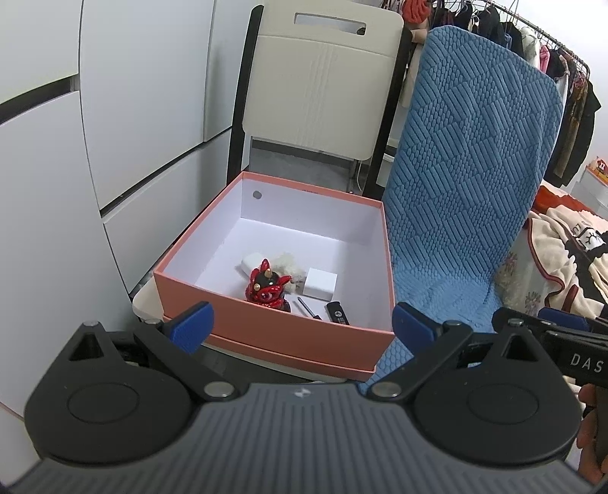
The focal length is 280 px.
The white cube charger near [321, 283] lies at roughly 47.7 cm from the camera.
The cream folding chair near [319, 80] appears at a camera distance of 52.0 cm.
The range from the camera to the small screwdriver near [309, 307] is 46.5 cm.
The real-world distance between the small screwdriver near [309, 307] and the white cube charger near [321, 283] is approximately 4.5 cm.
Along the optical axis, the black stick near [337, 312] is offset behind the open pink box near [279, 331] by 13.7 cm.
